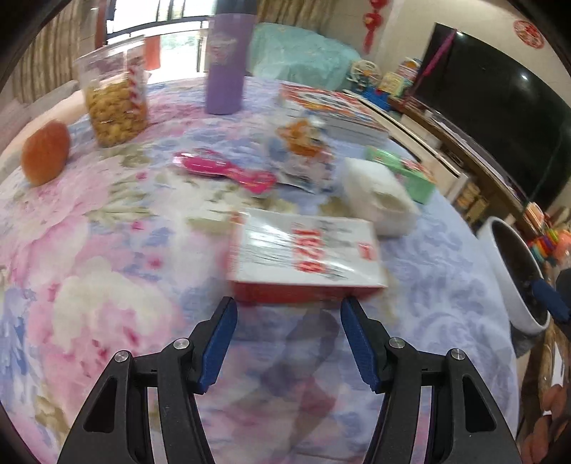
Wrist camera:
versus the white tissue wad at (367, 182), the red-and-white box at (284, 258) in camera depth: closer
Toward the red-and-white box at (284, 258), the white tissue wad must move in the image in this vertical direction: down.
